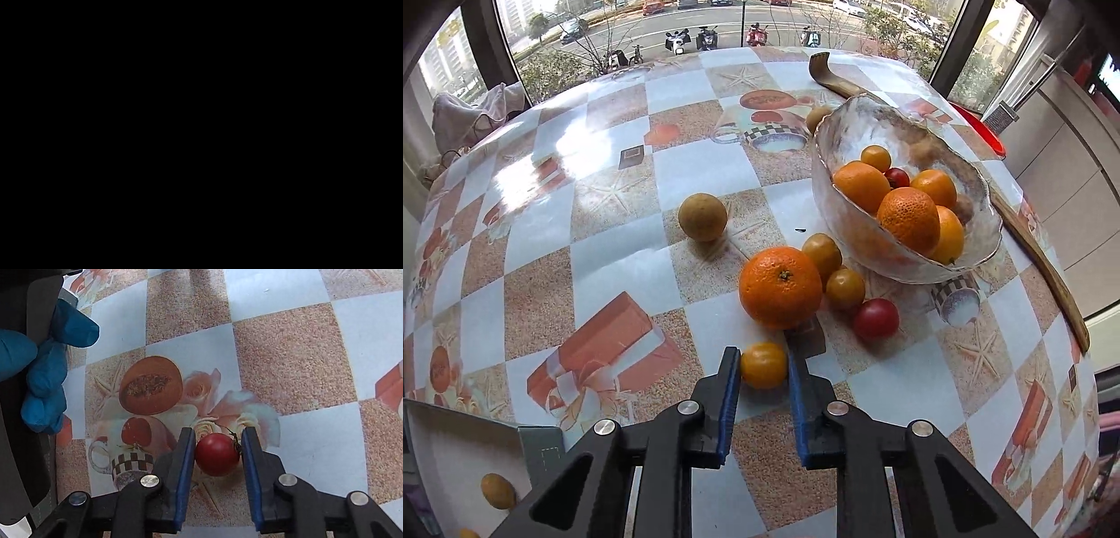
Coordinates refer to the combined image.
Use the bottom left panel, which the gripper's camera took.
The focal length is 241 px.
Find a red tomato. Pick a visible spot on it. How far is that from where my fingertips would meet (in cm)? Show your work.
Where the fingertips would meet: at (218, 441), depth ≈ 12.9 cm
Red tomato: at (217, 453), depth ≈ 11.1 cm
Ahead = object depth − fingertip depth = 11.1 − 12.9 = -1.8 cm
Right of the fingertips ≈ -0.1 cm
Down from the fingertips ≈ 0.1 cm
Straight-line distance = √(ahead² + right² + down²) = √((-1.8)² + (-0.1)² + 0.1²) = 1.8 cm
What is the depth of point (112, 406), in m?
0.17
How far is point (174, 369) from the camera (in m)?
0.16
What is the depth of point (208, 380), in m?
0.15
